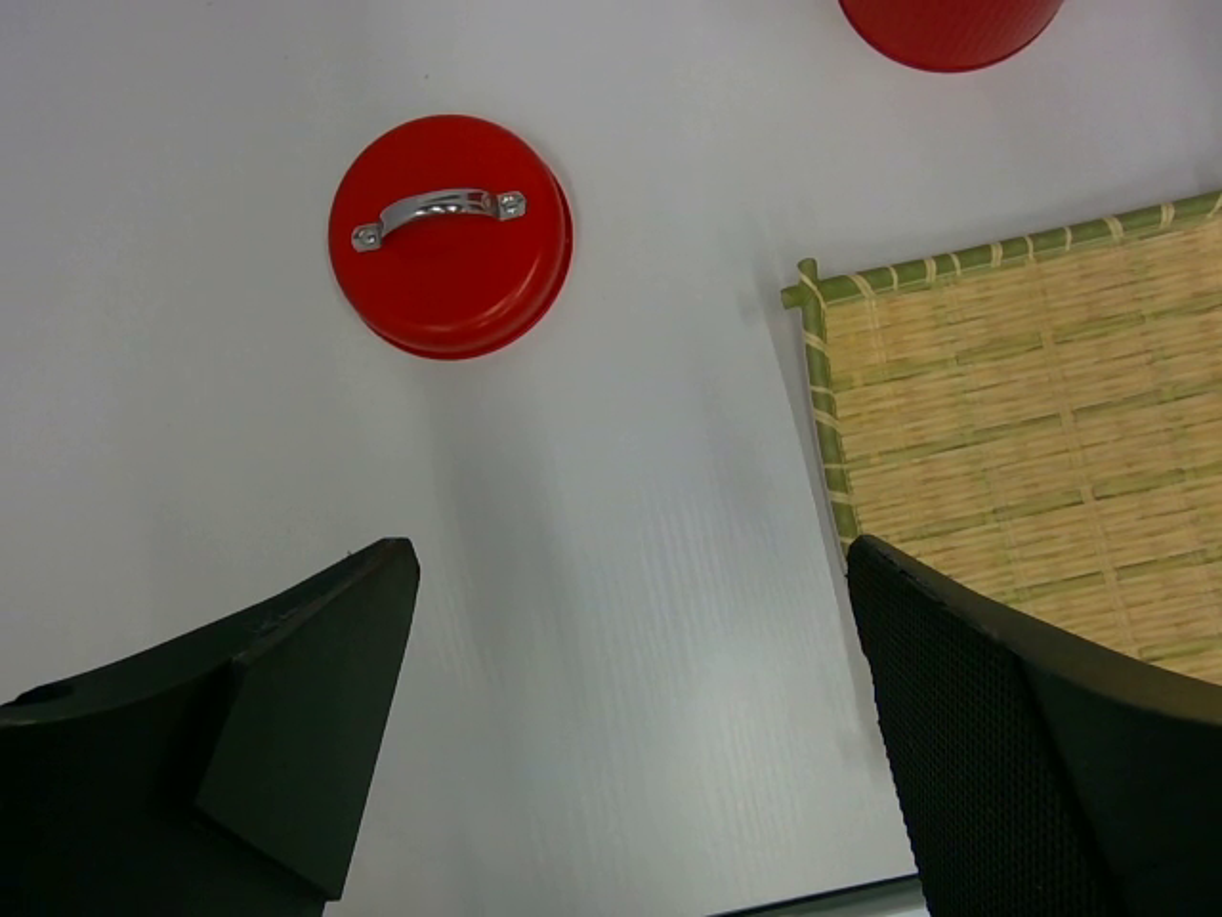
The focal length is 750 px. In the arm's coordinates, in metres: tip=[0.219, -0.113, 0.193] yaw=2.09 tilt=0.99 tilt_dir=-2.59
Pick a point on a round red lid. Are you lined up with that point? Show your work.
Round red lid: at (451, 224)
Going straight down, the gripper lands at: (654, 552)
Offset right in the image ≈ -0.084 m
Offset up in the image ≈ 0.140 m
Image right, in the arm's axes = (cos(yaw), sin(yaw)) = (cos(2.09), sin(2.09)) = (-0.496, 0.868)
Image up, in the arm's axes = (-sin(yaw), cos(yaw)) = (-0.868, -0.496)
Move = offset right * image right + offset up * image up = -0.084 * (-0.496, 0.868) + 0.140 * (-0.868, -0.496) = (-0.080, -0.142) m
Goal = tip + move = (0.219, -0.113) + (-0.080, -0.142) = (0.139, -0.255) m
Distance to move = sqrt((-0.080)^2 + (-0.142)^2) = 0.163 m
Lined up (within 0.02 m)? 0.163 >= 0.02, so no
